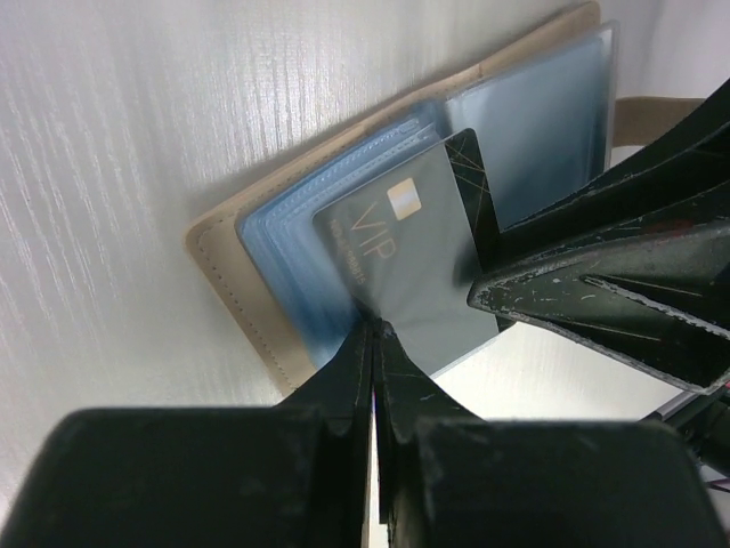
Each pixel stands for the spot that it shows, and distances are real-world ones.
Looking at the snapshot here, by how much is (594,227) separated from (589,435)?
0.13 m

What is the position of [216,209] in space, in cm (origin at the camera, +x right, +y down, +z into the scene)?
(-4.0, -1.7, 11.5)

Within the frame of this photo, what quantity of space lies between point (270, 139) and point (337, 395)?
6.9cm

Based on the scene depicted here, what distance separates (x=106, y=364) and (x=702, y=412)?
45.2cm

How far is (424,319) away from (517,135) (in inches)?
2.75

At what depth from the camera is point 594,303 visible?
0.456 ft

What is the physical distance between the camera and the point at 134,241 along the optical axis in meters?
0.11

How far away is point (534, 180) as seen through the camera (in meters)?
0.16

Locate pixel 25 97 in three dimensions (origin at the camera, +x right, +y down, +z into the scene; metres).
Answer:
(-0.069, -0.035, 0.088)

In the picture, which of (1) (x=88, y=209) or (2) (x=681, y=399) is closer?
(1) (x=88, y=209)

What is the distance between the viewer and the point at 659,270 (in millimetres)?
125

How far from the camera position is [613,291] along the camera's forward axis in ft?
0.44

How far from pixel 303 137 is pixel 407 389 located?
0.07 metres

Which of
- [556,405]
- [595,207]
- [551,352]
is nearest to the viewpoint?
[595,207]

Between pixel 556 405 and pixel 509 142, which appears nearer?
pixel 509 142

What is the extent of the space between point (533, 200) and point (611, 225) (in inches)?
1.51

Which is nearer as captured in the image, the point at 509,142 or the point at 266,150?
the point at 266,150

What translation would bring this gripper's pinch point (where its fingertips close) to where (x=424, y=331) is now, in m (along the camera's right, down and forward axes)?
(0.018, 0.001, 0.009)

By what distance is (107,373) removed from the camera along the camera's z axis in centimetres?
11.5

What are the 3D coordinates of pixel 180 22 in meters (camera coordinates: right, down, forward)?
(-0.042, -0.056, 0.097)

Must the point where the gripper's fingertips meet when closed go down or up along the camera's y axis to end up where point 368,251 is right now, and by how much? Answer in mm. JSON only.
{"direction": "up", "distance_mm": 26}

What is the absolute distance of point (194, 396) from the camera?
0.13 meters

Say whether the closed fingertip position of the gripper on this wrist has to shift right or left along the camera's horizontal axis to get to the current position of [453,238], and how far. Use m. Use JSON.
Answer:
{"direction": "right", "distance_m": 0.026}

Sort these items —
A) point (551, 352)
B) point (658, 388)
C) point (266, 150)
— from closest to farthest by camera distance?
point (266, 150) → point (551, 352) → point (658, 388)

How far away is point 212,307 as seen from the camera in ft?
0.41

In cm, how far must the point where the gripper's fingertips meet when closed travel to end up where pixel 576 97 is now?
10.8

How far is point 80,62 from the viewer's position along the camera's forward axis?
0.297ft
